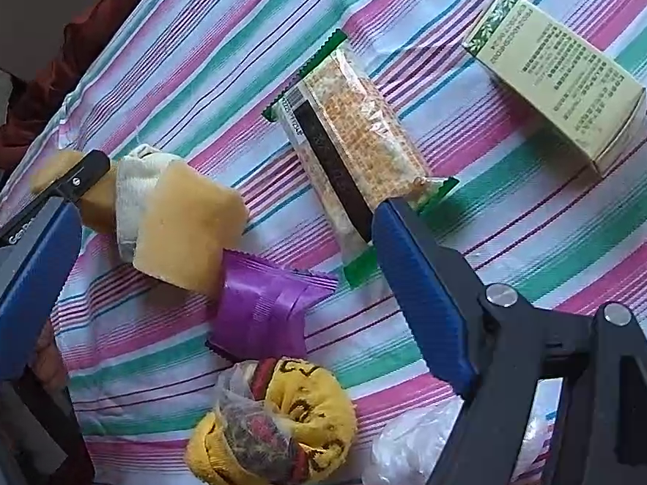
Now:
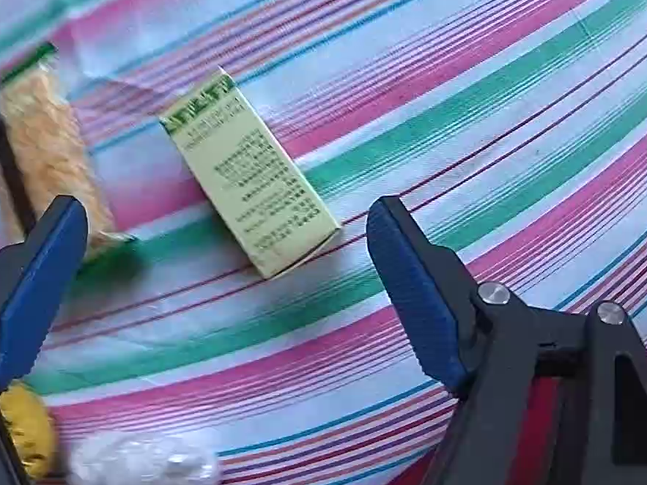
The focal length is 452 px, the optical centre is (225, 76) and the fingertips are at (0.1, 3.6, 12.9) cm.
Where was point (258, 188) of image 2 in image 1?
[566, 74]
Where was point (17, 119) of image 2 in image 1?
[322, 99]
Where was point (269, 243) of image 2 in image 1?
[588, 122]
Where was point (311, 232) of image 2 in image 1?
[622, 98]
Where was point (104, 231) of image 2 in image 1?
[425, 177]
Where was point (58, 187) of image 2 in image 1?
[375, 149]
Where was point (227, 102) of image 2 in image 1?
[517, 11]
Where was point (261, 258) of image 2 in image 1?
[583, 139]
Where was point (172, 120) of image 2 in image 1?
[474, 42]
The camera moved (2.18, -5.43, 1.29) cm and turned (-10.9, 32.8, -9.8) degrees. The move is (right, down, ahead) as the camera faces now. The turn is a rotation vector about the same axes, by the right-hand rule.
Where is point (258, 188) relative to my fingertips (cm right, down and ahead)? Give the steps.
Match in image 1: (566, 74)
Lens distortion: significant, but it mostly cancels in the depth
Corrected for the turn = (566, 74) rotated by (10.9, -32.8, 9.8) degrees = (263, 22)
Parallax in y = 22 − 188 = -166 px
Pixels from centre = 22 − 76 = -54 px
Depth = (focal length × move down − pixels from centre × move ahead) ÷ parallax = (452 × (-5.43) − (-54) × 1.29) ÷ (-166) = (-2454.36 − (-69.66)) ÷ (-166) = -2384.7 ÷ (-166) = 14.4 cm
Right of the camera = (x − centre x) × depth ÷ focal length = (258 − 225) × 14.4 ÷ 452 = 1.1 cm
Down from the camera = (y − centre y) × depth ÷ focal length = (188 − 76) × 14.4 ÷ 452 = 3.6 cm
Offset = (right, down, depth) − fingertips = (1.1, 3.6, 14.4) − (0.1, 3.6, 12.9) = (1.0, 0.0, 1.5) cm
If I closed now, would that point be between the fingertips? maybe
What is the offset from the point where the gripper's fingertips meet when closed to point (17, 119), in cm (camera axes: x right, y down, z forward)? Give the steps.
Match in image 1: (322, 99)
Lens distortion: significant, but it mostly cancels in the depth
Corrected for the turn = (322, 99) rotated by (10.9, -32.8, 9.8) degrees = (57, 3)
Parallax in y = 3 − 119 = -116 px
Pixels from centre = 3 − 76 = -73 px
Depth = (focal length × move down − pixels from centre × move ahead) ÷ parallax = (452 × (-5.43) − (-73) × 1.29) ÷ (-116) = (-2454.36 − (-94.17)) ÷ (-116) = -2360.19 ÷ (-116) = 20.3 cm
Right of the camera ≈ -10.2 cm
Down from the camera ≈ 2.1 cm
Offset = (right, down, depth) − fingertips = (-10.2, 2.1, 20.3) − (0.1, 3.6, 12.9) = (-10.3, -1.5, 7.4) cm
If I closed now, would that point be between the fingertips? no
